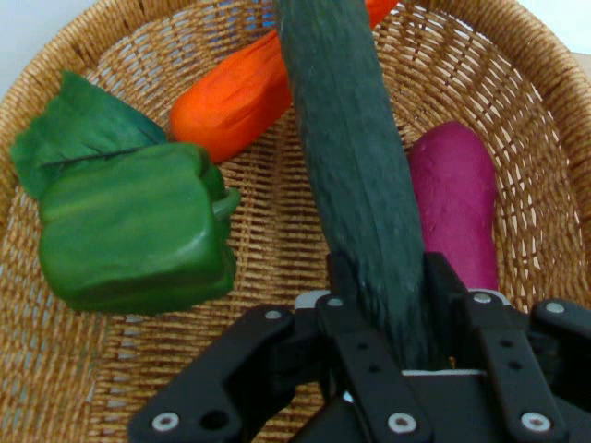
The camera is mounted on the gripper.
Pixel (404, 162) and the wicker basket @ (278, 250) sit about 0.112 m from each other.
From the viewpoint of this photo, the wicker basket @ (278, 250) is 0.290 m away.
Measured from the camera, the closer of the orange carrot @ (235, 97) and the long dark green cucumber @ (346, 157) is the long dark green cucumber.
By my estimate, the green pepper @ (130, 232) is 0.238 m from the camera.
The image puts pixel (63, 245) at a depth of 0.239 m.
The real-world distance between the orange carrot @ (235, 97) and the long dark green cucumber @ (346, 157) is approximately 0.112 m.
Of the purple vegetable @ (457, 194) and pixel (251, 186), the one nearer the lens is the purple vegetable @ (457, 194).
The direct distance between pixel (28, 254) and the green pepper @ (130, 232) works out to 0.058 m.
